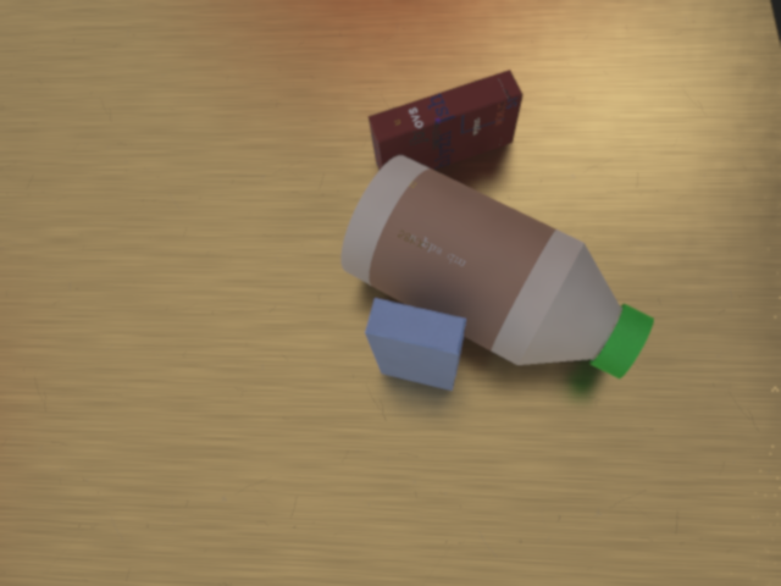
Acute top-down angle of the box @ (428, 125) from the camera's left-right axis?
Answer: 19°
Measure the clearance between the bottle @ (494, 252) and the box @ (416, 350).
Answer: 6 millimeters
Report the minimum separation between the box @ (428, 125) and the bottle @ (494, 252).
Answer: 11 millimeters
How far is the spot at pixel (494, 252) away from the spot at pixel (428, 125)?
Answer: 82 millimeters
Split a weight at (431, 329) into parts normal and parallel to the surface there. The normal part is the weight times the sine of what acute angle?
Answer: 90°
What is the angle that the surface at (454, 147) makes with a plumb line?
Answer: 0°
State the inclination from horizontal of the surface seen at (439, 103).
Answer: 0°
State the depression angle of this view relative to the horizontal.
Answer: 70°
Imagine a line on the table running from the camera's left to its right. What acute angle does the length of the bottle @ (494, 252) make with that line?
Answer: 31°
